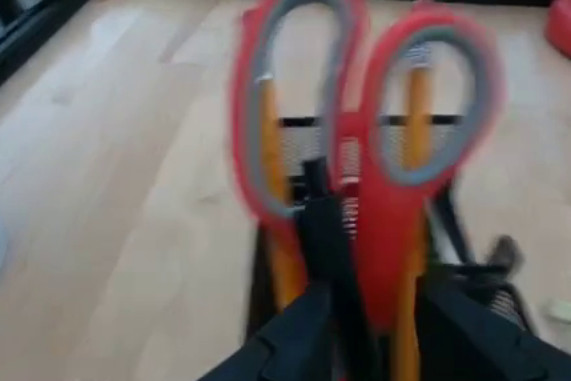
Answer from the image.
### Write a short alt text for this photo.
Red-and-gray-handled scissors, orange pencils and a black pen stand in a black mesh holder on a light wooden surface.

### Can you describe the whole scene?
A black mesh holder on a light wood surface contains scissors with red and gray handles, orange pencils and a dark pen-like item. Dark gripper parts reach in from the bottom of the view. The picture is rather blurry, and a bit of something red shows at the upper right edge.

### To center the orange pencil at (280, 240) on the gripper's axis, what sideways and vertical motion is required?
You'd go 22mm left and 15mm up.

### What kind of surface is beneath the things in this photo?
A light wooden surface

